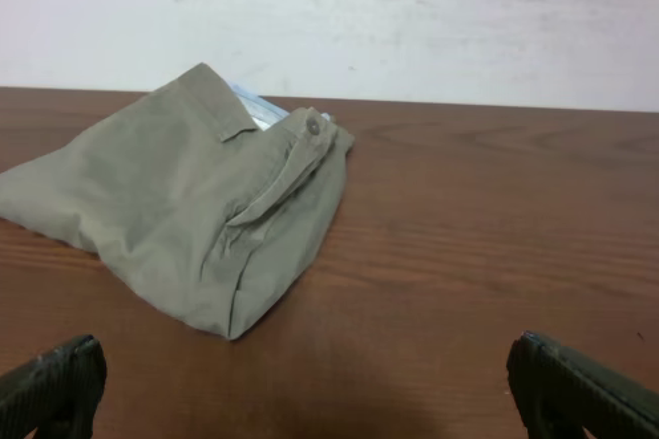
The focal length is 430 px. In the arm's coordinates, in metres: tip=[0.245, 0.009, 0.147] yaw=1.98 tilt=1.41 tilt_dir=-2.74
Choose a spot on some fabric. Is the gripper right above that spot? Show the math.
Fabric: pixel (194, 195)
Going straight down, the gripper lands: below the picture
Gap right in the picture ≈ -0.090 m
Gap up in the picture ≈ 0.240 m
Picture right, in the arm's axes = (cos(yaw), sin(yaw)) = (cos(1.98), sin(1.98)) = (-0.398, 0.917)
Picture up, in the arm's axes = (-sin(yaw), cos(yaw)) = (-0.917, -0.398)
Move = gap right · picture right + gap up · picture up = -0.090 · (-0.398, 0.917) + 0.240 · (-0.917, -0.398) = (-0.184, -0.178) m
Target = tip + move = (0.245, 0.009) + (-0.184, -0.178) = (0.061, -0.169) m
Length of the move = √((-0.184)² + (-0.178)²) = 0.256 m
Lined up (within 0.02 m)? 0.256 ≥ 0.02, so no
